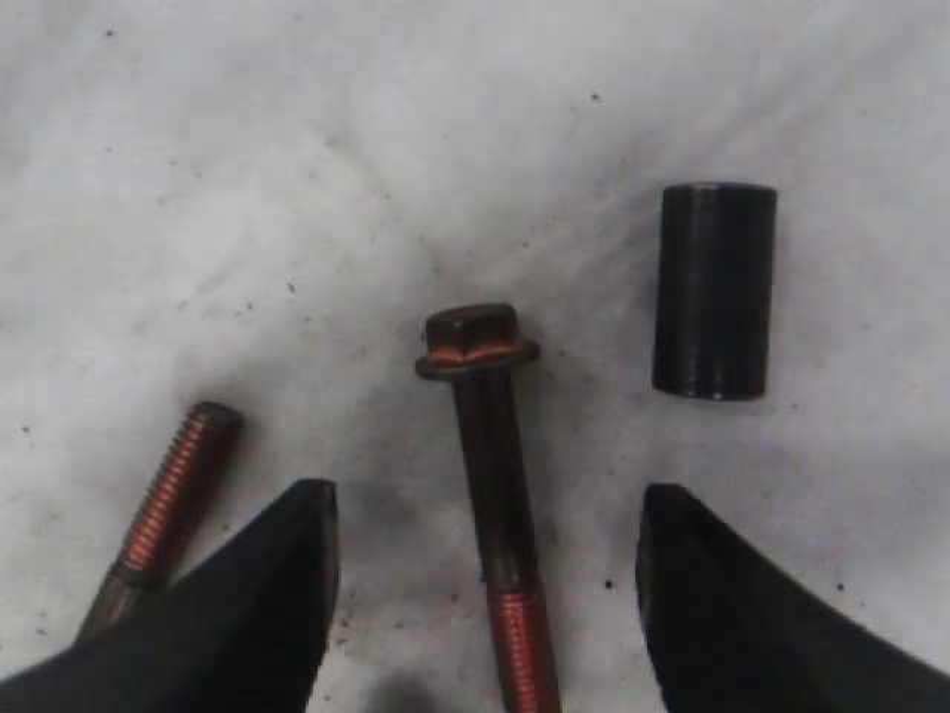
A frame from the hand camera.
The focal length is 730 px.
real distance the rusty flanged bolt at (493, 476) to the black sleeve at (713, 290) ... 2 in
